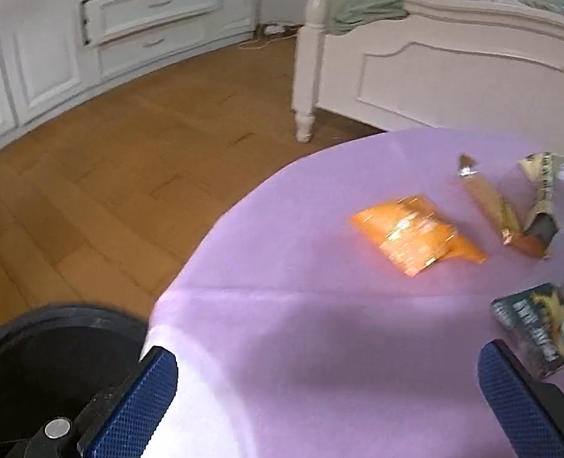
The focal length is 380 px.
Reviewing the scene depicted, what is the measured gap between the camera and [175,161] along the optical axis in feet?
4.164

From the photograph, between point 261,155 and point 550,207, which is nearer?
point 550,207

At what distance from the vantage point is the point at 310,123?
133.5 centimetres

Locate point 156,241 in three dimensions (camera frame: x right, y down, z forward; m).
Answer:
(-0.338, 0.031, 0.983)

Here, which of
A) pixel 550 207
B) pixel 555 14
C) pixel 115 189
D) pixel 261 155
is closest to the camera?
pixel 550 207

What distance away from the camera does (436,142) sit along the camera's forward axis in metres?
0.324

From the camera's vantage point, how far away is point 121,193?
1.139 m

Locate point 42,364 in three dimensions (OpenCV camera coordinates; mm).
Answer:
(-248, 132, 312)

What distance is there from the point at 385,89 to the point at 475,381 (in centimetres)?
110.3

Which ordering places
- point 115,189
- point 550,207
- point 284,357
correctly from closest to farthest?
point 284,357 < point 550,207 < point 115,189

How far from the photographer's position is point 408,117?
112.4 cm

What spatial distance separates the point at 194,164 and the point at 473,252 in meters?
1.146

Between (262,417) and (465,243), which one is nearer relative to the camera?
(262,417)

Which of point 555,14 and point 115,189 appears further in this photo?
point 115,189

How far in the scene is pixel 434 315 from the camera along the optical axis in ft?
0.639

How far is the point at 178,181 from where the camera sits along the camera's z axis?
46.75 inches

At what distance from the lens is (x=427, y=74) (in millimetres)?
995

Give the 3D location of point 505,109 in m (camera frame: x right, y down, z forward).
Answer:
(0.618, -0.348, 0.900)

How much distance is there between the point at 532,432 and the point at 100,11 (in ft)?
6.579

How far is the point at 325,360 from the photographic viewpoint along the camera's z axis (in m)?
0.170

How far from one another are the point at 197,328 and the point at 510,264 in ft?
0.670

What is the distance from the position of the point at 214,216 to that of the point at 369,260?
877 millimetres

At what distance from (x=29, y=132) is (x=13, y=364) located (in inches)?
63.88
